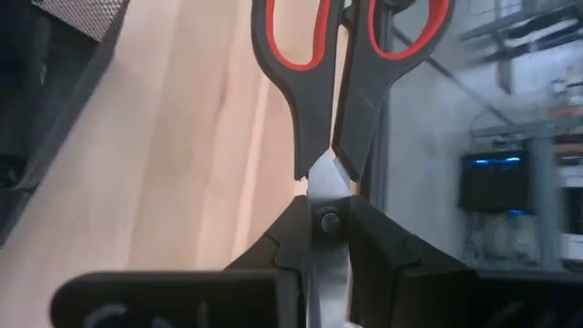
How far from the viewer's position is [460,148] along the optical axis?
243.8cm

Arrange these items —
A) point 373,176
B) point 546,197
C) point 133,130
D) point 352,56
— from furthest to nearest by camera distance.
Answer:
1. point 546,197
2. point 373,176
3. point 133,130
4. point 352,56

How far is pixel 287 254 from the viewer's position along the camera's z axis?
63 millimetres

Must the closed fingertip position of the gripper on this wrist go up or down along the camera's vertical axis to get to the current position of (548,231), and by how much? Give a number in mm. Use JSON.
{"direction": "down", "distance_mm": 450}

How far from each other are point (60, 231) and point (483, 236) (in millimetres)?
3082

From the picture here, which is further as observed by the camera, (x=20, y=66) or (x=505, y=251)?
(x=505, y=251)

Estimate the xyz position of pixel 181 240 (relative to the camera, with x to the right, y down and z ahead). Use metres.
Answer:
(-0.083, 0.058, 0.224)

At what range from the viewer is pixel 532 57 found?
315.1 cm

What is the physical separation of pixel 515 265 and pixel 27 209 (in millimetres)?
3122

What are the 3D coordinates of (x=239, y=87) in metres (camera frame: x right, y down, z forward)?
(-0.046, -0.068, 0.260)

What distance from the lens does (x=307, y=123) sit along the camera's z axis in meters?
0.094

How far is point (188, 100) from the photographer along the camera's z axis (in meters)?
0.231

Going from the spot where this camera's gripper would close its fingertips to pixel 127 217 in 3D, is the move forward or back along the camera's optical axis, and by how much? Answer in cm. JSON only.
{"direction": "forward", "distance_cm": 9.2}

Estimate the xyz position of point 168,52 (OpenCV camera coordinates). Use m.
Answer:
(-0.093, -0.085, 0.222)

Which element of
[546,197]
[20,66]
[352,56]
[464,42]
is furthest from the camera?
[464,42]

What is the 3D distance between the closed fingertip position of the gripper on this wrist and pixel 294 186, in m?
0.187

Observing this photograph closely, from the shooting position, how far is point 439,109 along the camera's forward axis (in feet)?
7.298

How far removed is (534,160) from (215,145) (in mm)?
2525

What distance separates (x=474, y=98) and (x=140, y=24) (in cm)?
305.3

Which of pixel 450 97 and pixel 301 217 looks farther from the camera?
pixel 450 97

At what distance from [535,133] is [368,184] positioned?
2388mm

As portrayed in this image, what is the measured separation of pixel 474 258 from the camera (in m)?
2.546

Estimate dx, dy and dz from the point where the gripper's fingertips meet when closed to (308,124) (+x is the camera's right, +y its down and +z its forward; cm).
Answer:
(-0.5, -3.1, -1.5)

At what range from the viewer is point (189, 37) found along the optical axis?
0.234 metres

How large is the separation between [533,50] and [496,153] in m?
1.338

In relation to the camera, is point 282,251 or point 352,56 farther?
point 352,56

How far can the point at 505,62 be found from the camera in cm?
314.7
